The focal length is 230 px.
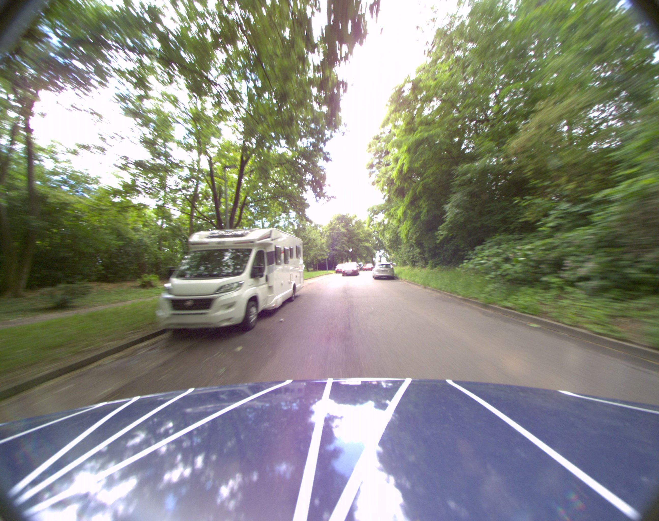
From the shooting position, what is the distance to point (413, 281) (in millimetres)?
15018

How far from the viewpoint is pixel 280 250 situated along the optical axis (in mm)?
7849

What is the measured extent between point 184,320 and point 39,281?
15.3 meters

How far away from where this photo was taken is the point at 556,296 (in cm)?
583

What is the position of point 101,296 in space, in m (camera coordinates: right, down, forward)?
(-12.89, 1.89, 13.01)

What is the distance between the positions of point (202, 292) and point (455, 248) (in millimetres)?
12947

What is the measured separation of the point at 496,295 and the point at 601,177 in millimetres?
4601

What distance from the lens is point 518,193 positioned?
10.2m

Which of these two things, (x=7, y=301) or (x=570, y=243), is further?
(x=7, y=301)

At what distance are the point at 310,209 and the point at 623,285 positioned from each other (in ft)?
42.9

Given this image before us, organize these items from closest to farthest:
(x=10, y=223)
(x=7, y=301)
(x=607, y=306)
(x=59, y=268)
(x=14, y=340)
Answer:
(x=607, y=306)
(x=14, y=340)
(x=7, y=301)
(x=10, y=223)
(x=59, y=268)

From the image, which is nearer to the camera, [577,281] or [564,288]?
[577,281]

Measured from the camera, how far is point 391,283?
16.6 meters

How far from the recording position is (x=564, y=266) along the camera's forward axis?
6104mm

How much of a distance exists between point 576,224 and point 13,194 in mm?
23652

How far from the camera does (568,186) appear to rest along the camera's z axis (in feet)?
24.6

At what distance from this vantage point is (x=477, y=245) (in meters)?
11.7

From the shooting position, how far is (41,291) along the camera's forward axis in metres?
12.0

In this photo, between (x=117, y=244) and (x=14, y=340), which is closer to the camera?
(x=14, y=340)

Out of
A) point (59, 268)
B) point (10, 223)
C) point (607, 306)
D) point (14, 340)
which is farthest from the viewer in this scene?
point (59, 268)

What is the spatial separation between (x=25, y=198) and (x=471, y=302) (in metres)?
20.2

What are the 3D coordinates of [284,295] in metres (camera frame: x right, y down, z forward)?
(-1.64, 1.16, 8.18)

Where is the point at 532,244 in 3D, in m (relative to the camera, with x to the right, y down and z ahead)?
(6.50, -0.60, 7.46)
